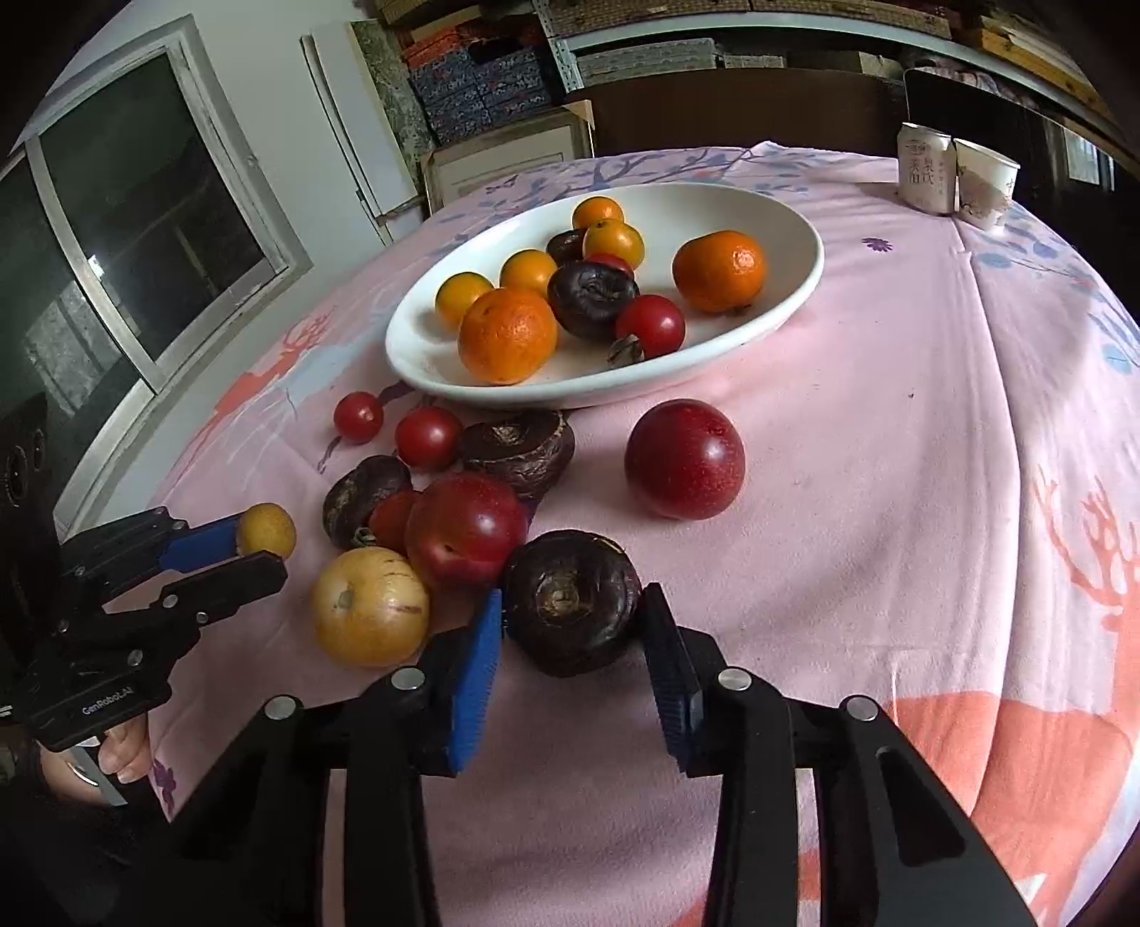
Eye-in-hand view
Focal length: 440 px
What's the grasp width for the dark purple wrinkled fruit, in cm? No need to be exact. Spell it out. four centimetres
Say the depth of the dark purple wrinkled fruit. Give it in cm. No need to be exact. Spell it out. eleven centimetres
